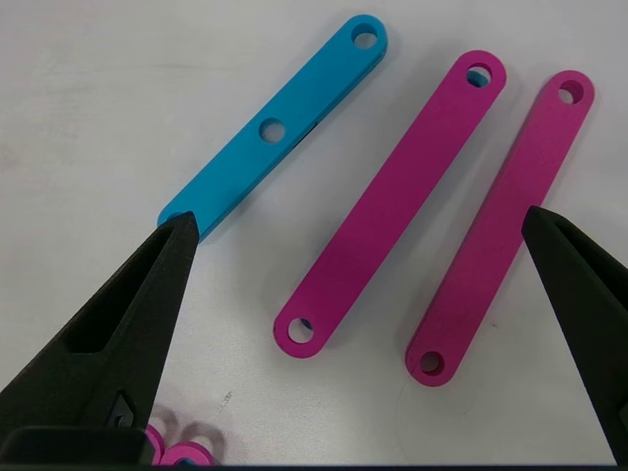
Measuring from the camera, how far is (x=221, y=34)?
0.579ft

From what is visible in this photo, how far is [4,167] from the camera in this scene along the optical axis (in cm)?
18.1

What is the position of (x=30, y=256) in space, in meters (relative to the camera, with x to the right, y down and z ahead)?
(-0.116, 0.008, 0.176)

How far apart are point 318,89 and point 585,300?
0.381 ft

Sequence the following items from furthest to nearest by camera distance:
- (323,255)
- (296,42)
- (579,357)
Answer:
(296,42) → (323,255) → (579,357)

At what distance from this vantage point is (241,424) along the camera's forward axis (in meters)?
0.16

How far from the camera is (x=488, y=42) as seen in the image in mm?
166

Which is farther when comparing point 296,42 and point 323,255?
point 296,42

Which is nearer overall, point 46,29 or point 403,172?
point 403,172

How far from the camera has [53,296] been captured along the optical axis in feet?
0.57

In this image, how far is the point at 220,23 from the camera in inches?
6.96

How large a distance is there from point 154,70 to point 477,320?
0.16m

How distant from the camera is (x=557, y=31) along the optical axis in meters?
0.16

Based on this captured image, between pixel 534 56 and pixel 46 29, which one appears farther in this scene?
pixel 46 29

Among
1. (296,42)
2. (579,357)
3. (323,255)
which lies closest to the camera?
(579,357)

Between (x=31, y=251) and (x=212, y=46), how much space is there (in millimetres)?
112

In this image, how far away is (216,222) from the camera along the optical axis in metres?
0.17

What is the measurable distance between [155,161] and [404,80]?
105mm

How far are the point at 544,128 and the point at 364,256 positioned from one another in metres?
0.08

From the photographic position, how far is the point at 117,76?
0.588 ft

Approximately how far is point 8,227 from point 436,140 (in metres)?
0.17

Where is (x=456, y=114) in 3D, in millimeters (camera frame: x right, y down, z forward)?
(52, -44, 154)

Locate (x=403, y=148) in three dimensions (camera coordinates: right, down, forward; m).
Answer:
(0.032, -0.032, 0.154)
